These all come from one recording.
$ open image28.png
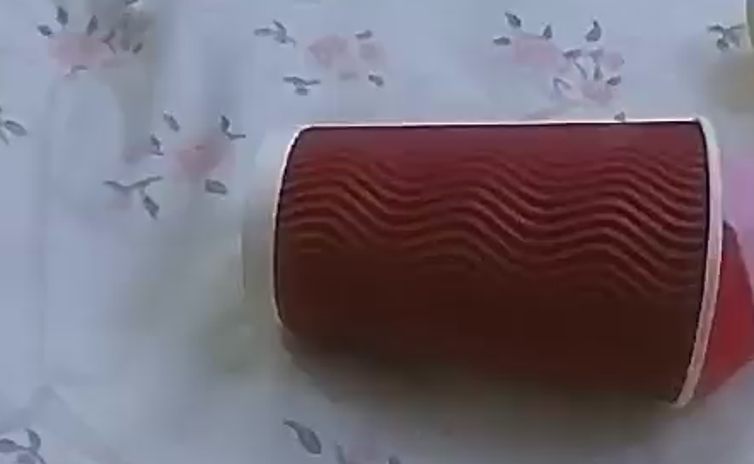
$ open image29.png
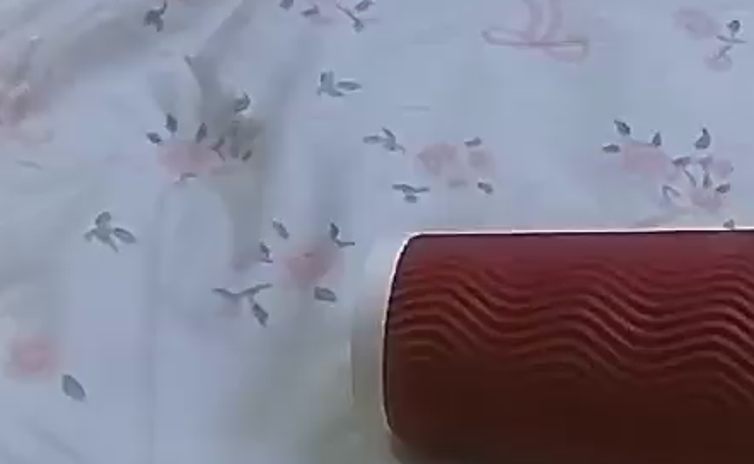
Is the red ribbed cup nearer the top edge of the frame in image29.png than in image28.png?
No
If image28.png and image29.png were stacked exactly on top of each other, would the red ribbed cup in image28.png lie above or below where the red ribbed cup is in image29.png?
Above
